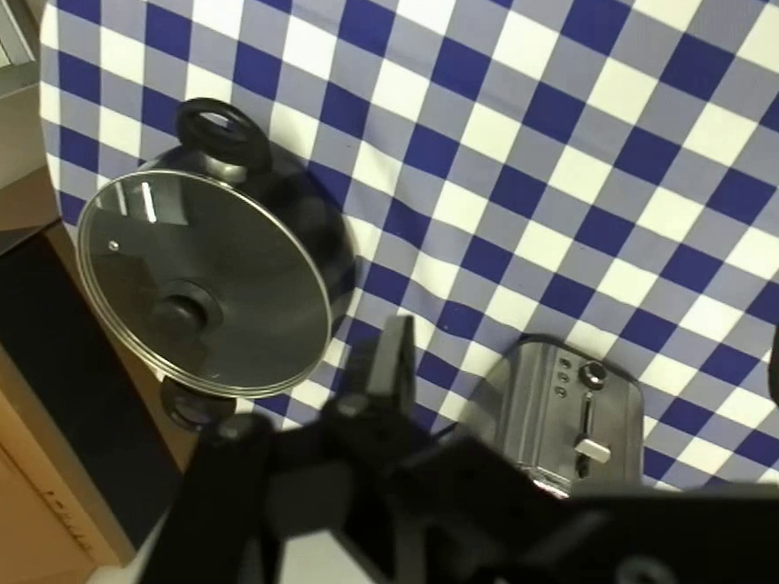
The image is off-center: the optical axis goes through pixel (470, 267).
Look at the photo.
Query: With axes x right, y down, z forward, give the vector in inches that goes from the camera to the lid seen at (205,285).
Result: (-9.1, 0.6, 22.4)
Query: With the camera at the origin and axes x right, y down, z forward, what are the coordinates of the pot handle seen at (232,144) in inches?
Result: (-7.4, -3.9, 20.3)
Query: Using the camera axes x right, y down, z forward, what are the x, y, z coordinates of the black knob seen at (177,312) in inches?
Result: (-9.5, 1.5, 21.2)
